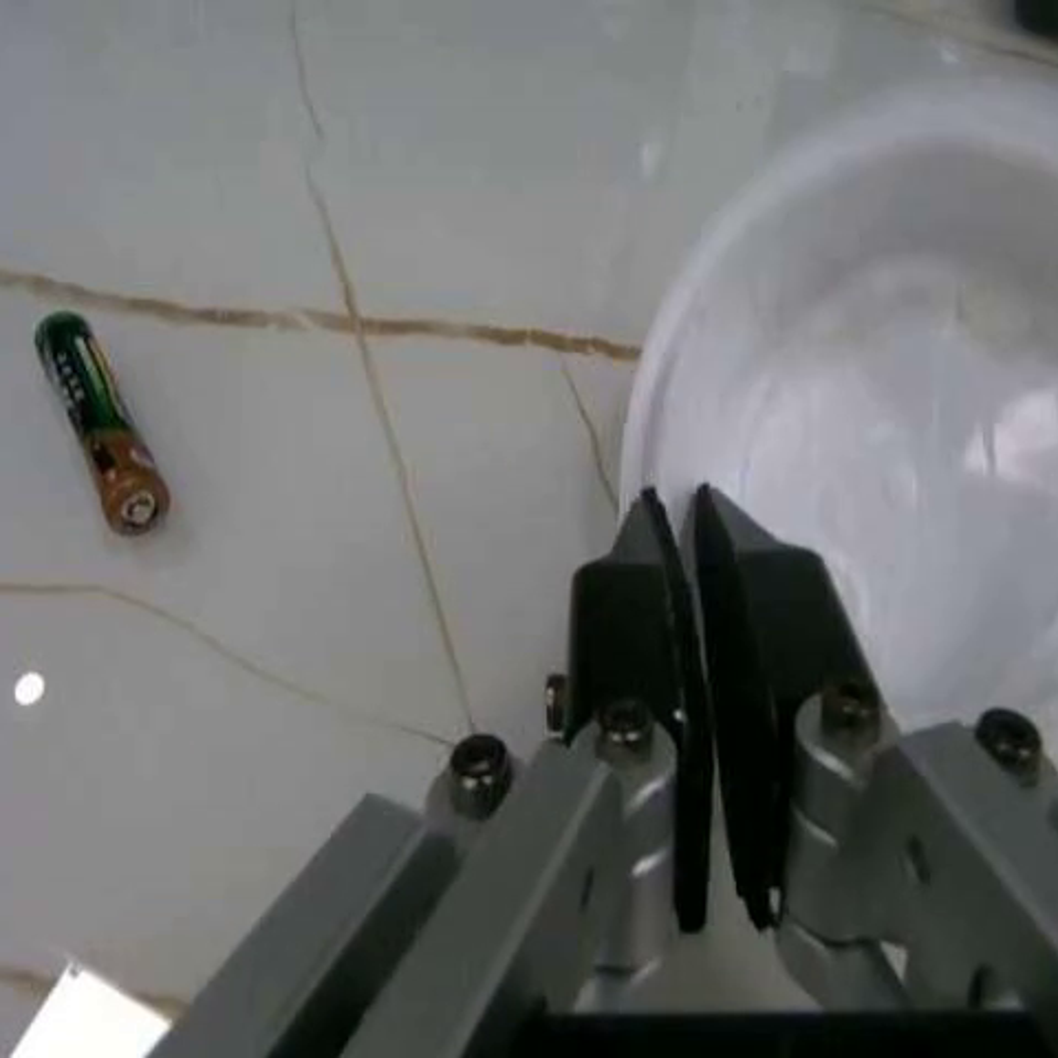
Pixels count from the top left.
The actual length of the small battery is close to 44 millimetres.
The distance from the white lid to the small battery is 172 millimetres.
